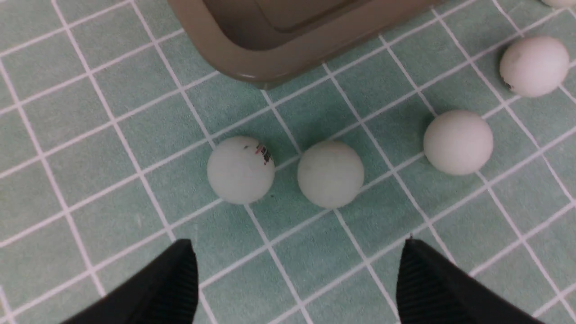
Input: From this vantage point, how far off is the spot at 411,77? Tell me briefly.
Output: It's 29.7cm away.
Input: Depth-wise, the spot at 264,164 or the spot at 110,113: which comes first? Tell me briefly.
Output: That's the spot at 264,164.
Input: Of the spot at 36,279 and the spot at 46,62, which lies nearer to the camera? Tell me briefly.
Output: The spot at 36,279 is closer to the camera.
